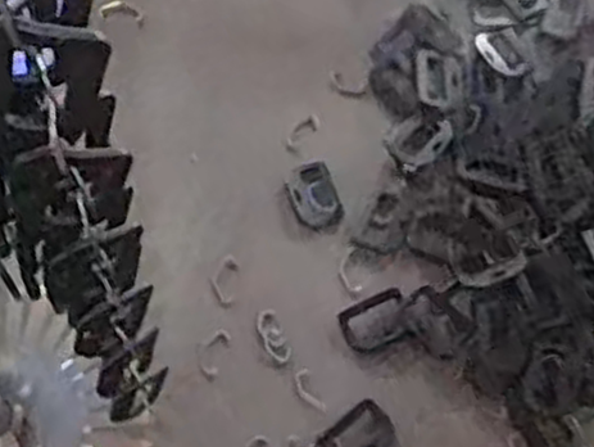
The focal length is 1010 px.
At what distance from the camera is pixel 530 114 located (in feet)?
3.061

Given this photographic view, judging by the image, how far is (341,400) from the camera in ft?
2.708

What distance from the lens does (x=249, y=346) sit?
2.754 ft

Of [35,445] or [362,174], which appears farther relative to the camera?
[362,174]

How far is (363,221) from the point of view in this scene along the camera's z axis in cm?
89.2

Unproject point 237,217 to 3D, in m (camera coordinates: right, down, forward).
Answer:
(-0.051, -0.005, 0.881)

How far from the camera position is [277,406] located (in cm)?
82.1

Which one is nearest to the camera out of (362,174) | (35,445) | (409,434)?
(35,445)

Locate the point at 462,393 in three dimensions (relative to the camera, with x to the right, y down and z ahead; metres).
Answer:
(0.134, 0.138, 0.829)

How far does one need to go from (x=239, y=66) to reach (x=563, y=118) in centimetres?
30.1

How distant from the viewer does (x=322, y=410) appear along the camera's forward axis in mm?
821

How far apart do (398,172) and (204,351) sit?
236 mm

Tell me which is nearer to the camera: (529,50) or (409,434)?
(409,434)

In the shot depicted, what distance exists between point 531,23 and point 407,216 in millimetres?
242

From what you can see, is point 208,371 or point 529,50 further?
point 529,50

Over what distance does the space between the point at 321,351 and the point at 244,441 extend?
99mm

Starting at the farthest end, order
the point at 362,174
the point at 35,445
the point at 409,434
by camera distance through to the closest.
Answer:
the point at 362,174 > the point at 409,434 > the point at 35,445

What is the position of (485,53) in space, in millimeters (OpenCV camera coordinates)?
(174, -157, 968)

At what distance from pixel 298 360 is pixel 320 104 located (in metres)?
0.253

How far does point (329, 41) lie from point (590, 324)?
14.44 inches

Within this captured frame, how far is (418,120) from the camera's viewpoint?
0.920 m

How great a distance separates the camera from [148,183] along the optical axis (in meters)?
0.882

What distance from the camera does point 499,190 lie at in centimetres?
89.4
